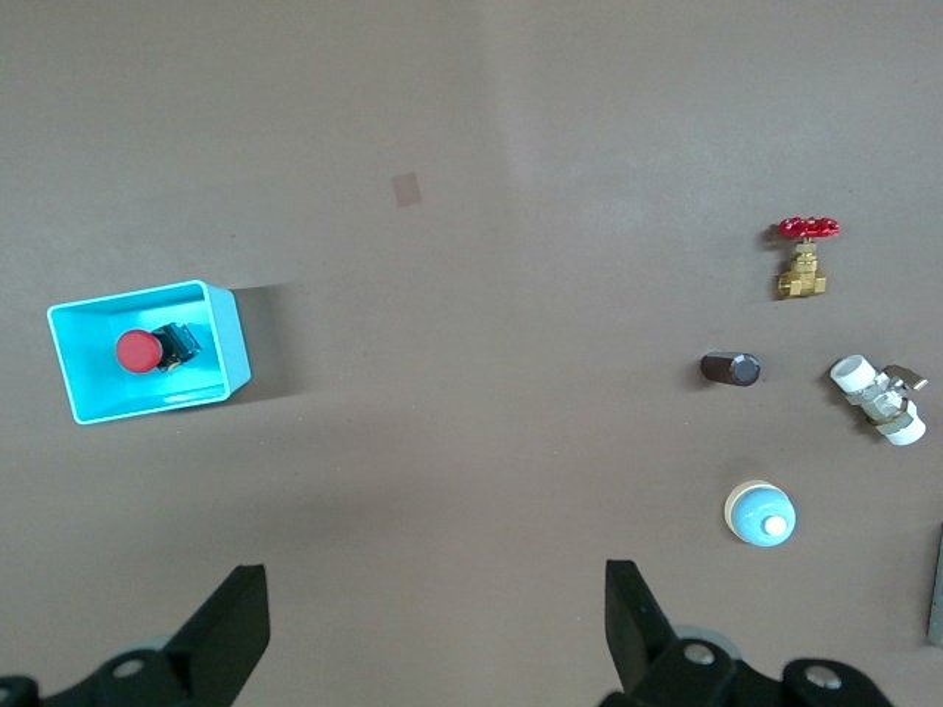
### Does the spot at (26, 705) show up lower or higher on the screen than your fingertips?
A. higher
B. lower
B

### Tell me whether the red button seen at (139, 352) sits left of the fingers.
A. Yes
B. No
A

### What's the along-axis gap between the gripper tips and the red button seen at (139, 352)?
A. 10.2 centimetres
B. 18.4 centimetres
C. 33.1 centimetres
C

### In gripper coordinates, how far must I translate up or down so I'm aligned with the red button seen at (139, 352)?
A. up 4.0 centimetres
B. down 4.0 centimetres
A

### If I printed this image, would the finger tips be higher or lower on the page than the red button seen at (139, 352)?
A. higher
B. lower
B

